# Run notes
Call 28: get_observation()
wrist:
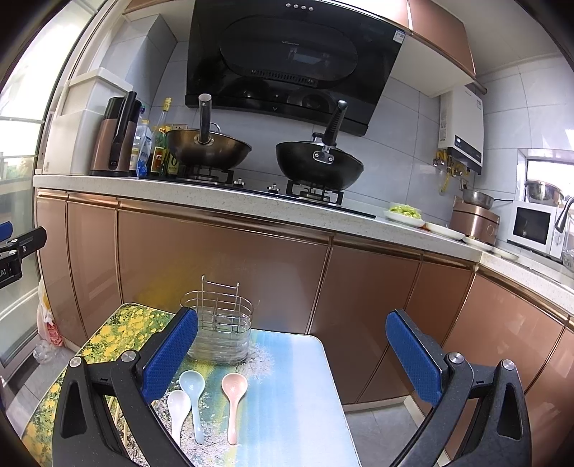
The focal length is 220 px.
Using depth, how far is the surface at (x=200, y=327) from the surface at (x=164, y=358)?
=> My estimate is 345 mm.
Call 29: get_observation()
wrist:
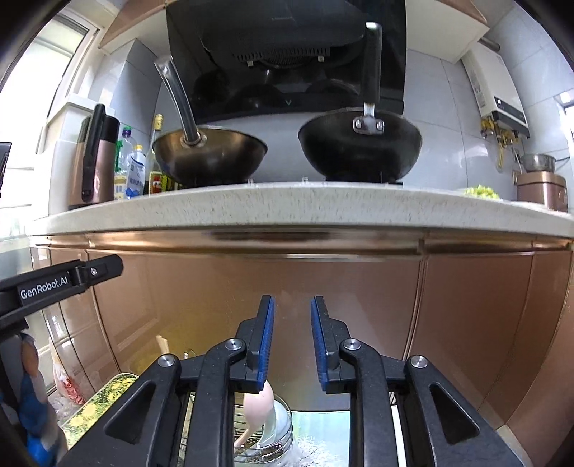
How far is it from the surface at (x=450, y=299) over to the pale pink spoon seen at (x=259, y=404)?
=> Straight line: 278 mm.
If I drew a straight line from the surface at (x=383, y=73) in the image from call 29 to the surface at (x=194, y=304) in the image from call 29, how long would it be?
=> About 901 mm apart.
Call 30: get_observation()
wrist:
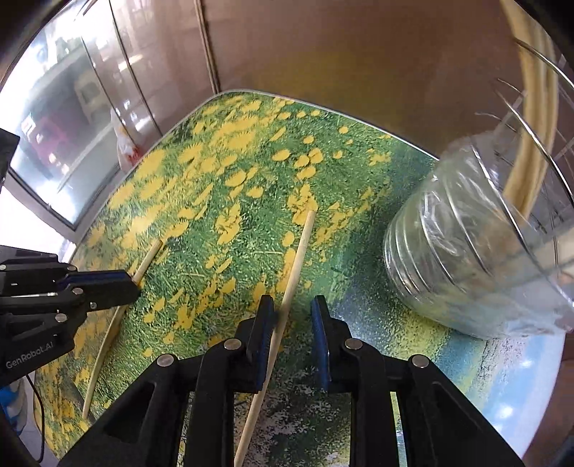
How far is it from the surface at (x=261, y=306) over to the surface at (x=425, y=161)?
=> It comes to 197 mm.
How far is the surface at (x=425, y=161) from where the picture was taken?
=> 178 mm.
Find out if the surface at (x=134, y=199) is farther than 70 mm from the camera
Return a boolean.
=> true
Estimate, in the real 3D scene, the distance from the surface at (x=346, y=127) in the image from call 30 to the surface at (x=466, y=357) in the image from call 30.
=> Best guess: 230 mm.
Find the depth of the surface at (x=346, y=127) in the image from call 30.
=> Approximately 194 mm.
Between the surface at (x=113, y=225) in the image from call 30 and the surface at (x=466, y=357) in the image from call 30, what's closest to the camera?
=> The surface at (x=466, y=357) in the image from call 30 is nearer the lens.
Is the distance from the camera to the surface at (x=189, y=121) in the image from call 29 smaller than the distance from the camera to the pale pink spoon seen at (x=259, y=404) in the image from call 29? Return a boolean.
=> false
